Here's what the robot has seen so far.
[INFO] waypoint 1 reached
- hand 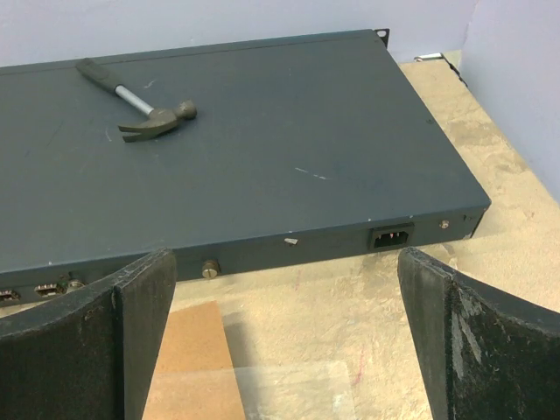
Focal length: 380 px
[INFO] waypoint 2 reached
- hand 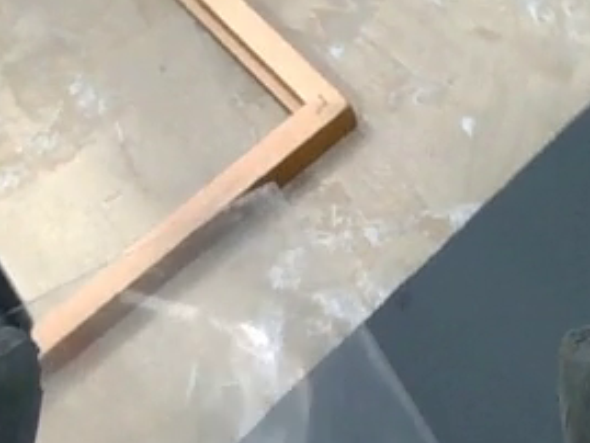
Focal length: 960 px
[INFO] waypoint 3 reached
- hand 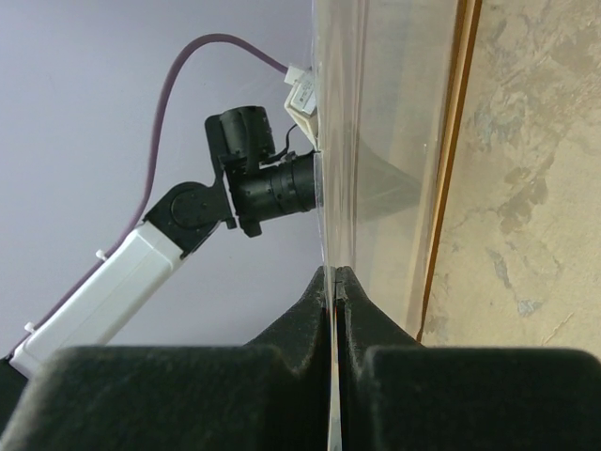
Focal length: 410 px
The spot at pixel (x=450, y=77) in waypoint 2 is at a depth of 44 centimeters.
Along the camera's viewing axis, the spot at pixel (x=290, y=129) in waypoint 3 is 58 centimeters out.
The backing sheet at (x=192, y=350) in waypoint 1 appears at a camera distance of 23 centimeters.
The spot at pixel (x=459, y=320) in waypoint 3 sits 37 centimeters from the camera.
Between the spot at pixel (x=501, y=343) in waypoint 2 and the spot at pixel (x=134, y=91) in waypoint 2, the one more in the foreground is the spot at pixel (x=501, y=343) in waypoint 2.
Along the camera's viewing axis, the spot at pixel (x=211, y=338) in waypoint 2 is 41 centimeters out.
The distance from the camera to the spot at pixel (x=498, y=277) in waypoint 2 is 35 centimeters.
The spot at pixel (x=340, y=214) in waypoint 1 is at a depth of 26 centimeters.
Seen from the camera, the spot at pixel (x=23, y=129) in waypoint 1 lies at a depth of 35 centimeters.
